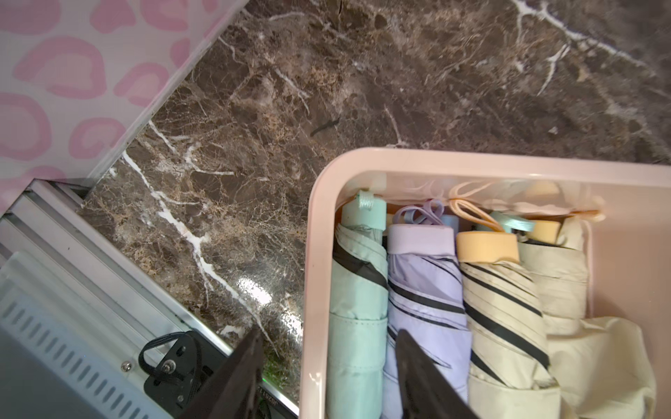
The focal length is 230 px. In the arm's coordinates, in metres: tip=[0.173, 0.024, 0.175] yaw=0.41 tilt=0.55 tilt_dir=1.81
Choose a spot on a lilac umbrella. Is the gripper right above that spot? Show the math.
Lilac umbrella: pixel (424, 282)
Going straight down, the gripper lands at: (323, 321)
Error right in the image ≈ 0.079 m
Error up in the image ≈ 0.005 m
Image right, in the arm's axes = (cos(yaw), sin(yaw)) = (cos(0.41), sin(0.41)) = (0.917, 0.399)
Image up, in the arm's axes = (-sin(yaw), cos(yaw)) = (-0.399, 0.917)
Move = error right * image right + error up * image up = 0.079 * (0.917, 0.399) + 0.005 * (-0.399, 0.917) = (0.070, 0.036) m
Target = tip + move = (0.173, 0.024) + (0.070, 0.036) = (0.243, 0.060) m
Length of the move = sqrt(0.070^2 + 0.036^2) = 0.079 m
Lined up (within 0.02 m)? 0.079 >= 0.02, so no
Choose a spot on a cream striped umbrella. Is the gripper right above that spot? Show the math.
Cream striped umbrella: pixel (501, 301)
Going straight down, the gripper lands at: (323, 321)
Error right in the image ≈ 0.133 m
Error up in the image ≈ -0.007 m, ignoring height (the point only appears above the landing spot because of the viewpoint)
Image right, in the arm's axes = (cos(yaw), sin(yaw)) = (cos(0.41), sin(0.41)) = (0.917, 0.399)
Image up, in the arm's axes = (-sin(yaw), cos(yaw)) = (-0.399, 0.917)
Move = error right * image right + error up * image up = 0.133 * (0.917, 0.399) + (-0.007) * (-0.399, 0.917) = (0.125, 0.047) m
Target = tip + move = (0.173, 0.024) + (0.125, 0.047) = (0.298, 0.071) m
Length of the move = sqrt(0.125^2 + 0.047^2) = 0.134 m
Lined up (within 0.02 m)? 0.134 >= 0.02, so no
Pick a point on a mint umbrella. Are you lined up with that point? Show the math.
Mint umbrella: pixel (358, 289)
Going straight down, the gripper lands at: (323, 321)
Error right in the image ≈ 0.029 m
Error up in the image ≈ 0.003 m
Image right, in the arm's axes = (cos(yaw), sin(yaw)) = (cos(0.41), sin(0.41)) = (0.917, 0.399)
Image up, in the arm's axes = (-sin(yaw), cos(yaw)) = (-0.399, 0.917)
Move = error right * image right + error up * image up = 0.029 * (0.917, 0.399) + 0.003 * (-0.399, 0.917) = (0.025, 0.014) m
Target = tip + move = (0.173, 0.024) + (0.025, 0.014) = (0.198, 0.038) m
Length of the move = sqrt(0.025^2 + 0.014^2) = 0.029 m
Lined up (within 0.02 m)? 0.029 >= 0.02, so no
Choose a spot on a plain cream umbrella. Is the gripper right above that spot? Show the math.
Plain cream umbrella: pixel (558, 282)
Going straight down, the gripper lands at: (323, 321)
Error right in the image ≈ 0.223 m
Error up in the image ≈ -0.004 m
Image right, in the arm's axes = (cos(yaw), sin(yaw)) = (cos(0.41), sin(0.41)) = (0.917, 0.399)
Image up, in the arm's axes = (-sin(yaw), cos(yaw)) = (-0.399, 0.917)
Move = error right * image right + error up * image up = 0.223 * (0.917, 0.399) + (-0.004) * (-0.399, 0.917) = (0.206, 0.085) m
Target = tip + move = (0.173, 0.024) + (0.206, 0.085) = (0.379, 0.109) m
Length of the move = sqrt(0.206^2 + 0.085^2) = 0.223 m
Lined up (within 0.02 m)? 0.223 >= 0.02, so no
